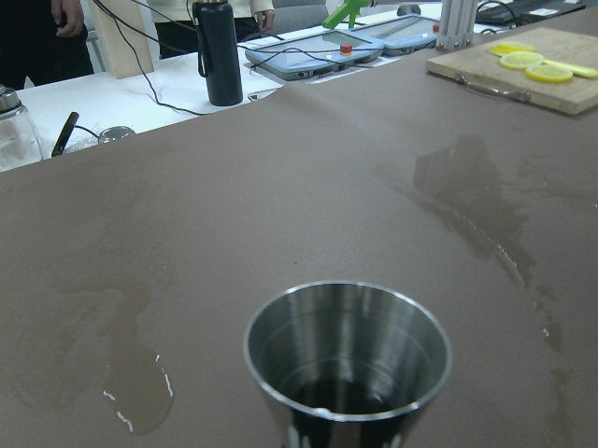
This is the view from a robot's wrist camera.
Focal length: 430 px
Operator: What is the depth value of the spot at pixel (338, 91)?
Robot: Maybe 63.4 centimeters.
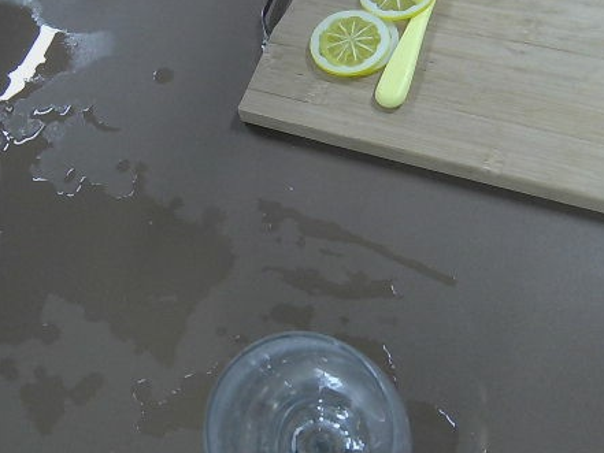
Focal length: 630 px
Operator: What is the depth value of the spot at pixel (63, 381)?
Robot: Maybe 41.9 centimeters.
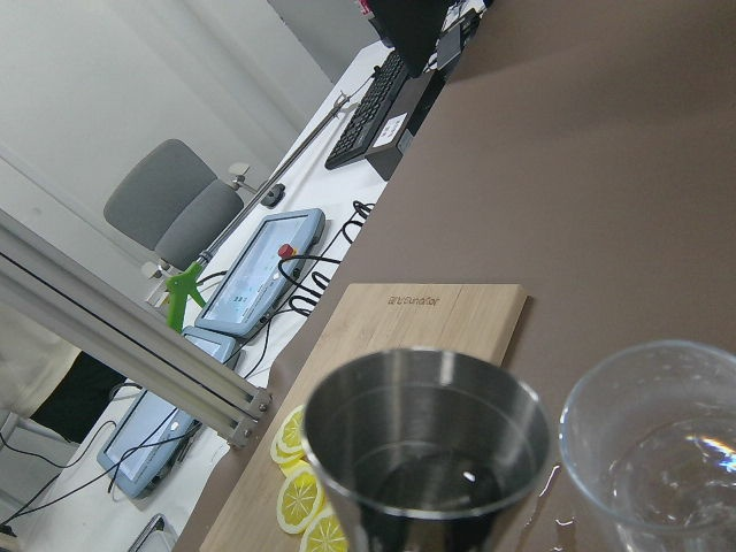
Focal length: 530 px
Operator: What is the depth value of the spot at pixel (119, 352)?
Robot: Maybe 51.2 centimeters.
